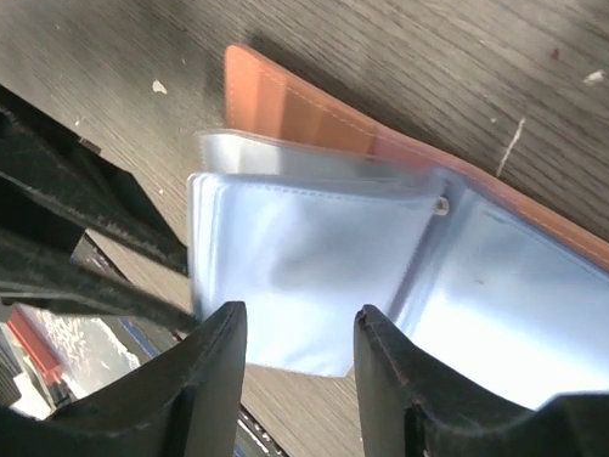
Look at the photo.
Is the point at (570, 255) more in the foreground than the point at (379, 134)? Yep
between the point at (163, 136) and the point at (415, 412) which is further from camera The point at (163, 136) is the farther one.
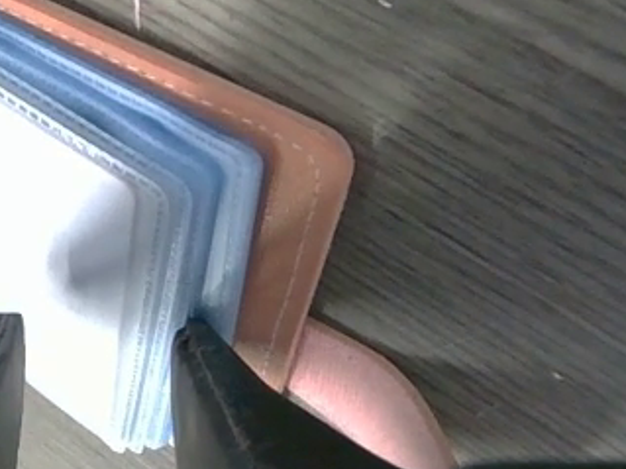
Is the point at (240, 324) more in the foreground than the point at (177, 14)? Nope
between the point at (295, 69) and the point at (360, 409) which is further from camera The point at (360, 409) is the farther one.
